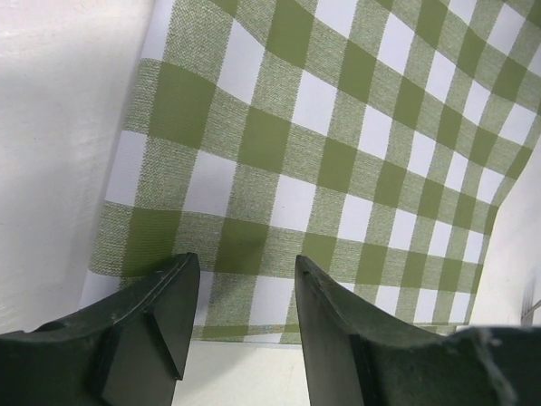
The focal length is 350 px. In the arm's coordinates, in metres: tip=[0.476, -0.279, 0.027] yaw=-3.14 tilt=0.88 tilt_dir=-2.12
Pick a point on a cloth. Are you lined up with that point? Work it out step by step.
Cloth: at (358, 136)
Going straight down, the gripper lands at: (231, 256)
Gap right in the picture ≈ 0.073 m
Gap up in the picture ≈ 0.055 m
Picture right, in the arm's axes = (cos(yaw), sin(yaw)) = (cos(-3.14), sin(-3.14)) = (-1.000, -0.002)
Picture up, in the arm's axes = (-sin(yaw), cos(yaw)) = (0.002, -1.000)
Move = gap right × picture right + gap up × picture up = 0.073 × (-1.000, -0.002) + 0.055 × (0.002, -1.000) = (-0.073, -0.055) m
Goal = tip + move = (0.476, -0.279) + (-0.073, -0.055) = (0.403, -0.334) m
Length of the move = √((-0.073)² + (-0.055)²) = 0.091 m
Lined up (within 0.02 m)? 0.091 ≥ 0.02, so no
